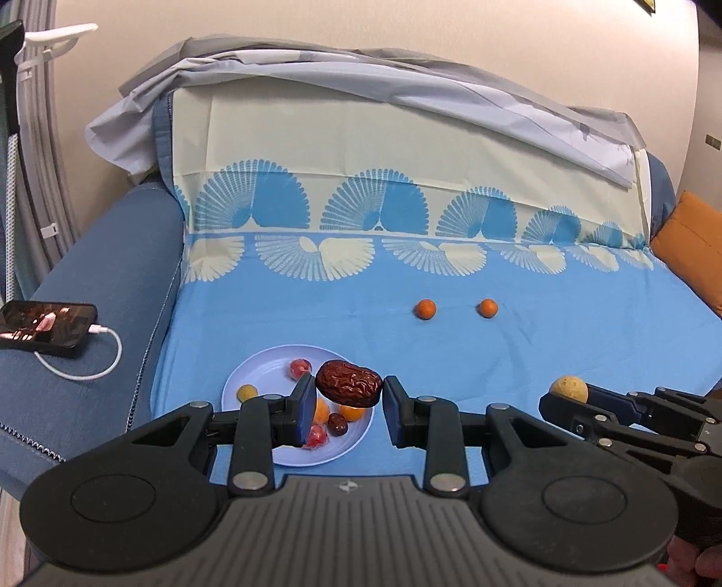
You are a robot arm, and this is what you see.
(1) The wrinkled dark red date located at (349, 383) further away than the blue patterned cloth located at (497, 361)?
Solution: no
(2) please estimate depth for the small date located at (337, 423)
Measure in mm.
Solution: 398 mm
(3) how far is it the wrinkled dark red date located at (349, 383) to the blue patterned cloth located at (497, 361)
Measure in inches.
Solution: 18.4 in
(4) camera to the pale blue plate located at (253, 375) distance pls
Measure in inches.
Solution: 18.0 in
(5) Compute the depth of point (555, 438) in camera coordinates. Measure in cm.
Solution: 7.2 cm
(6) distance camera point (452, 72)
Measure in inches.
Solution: 27.9 in
